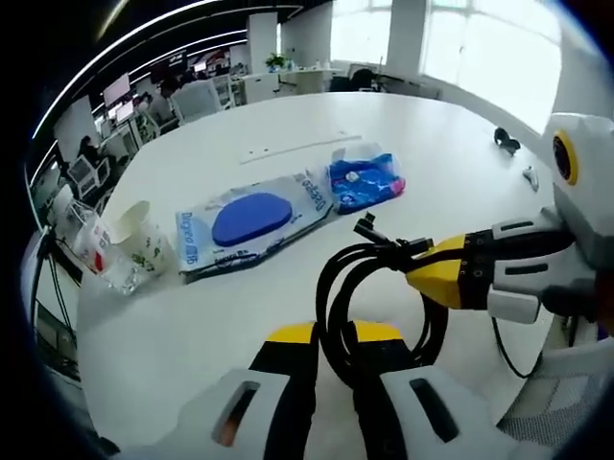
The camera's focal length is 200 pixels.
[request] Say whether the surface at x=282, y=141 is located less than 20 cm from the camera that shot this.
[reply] no
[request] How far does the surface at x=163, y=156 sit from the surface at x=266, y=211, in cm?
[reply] roughly 50.7 cm
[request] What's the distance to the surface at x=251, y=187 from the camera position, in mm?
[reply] roughly 291 mm
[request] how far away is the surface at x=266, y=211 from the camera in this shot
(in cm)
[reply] roughly 25.8 cm
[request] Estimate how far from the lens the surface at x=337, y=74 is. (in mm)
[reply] roughly 2378 mm
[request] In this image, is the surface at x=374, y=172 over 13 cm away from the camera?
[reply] yes
